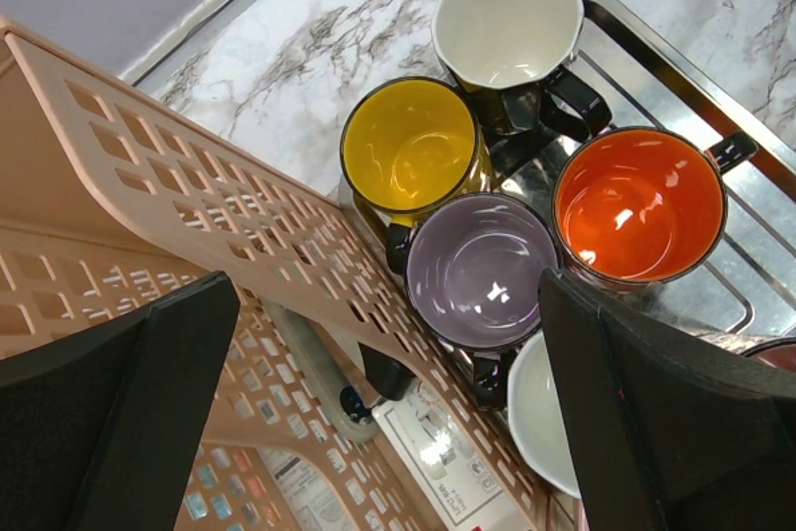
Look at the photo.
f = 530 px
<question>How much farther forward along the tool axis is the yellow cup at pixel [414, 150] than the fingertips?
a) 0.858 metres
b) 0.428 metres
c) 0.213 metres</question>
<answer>c) 0.213 metres</answer>
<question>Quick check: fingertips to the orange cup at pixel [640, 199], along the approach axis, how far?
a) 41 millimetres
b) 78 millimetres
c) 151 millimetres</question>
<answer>c) 151 millimetres</answer>
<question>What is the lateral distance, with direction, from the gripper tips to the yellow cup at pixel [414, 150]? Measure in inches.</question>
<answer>Right by 0.4 inches.</answer>
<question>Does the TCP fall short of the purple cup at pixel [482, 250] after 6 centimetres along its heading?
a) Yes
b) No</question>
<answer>a) Yes</answer>
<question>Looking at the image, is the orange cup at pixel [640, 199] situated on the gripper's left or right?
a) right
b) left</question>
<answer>a) right</answer>
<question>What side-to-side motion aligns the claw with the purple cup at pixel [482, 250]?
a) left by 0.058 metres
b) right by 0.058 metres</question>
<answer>b) right by 0.058 metres</answer>
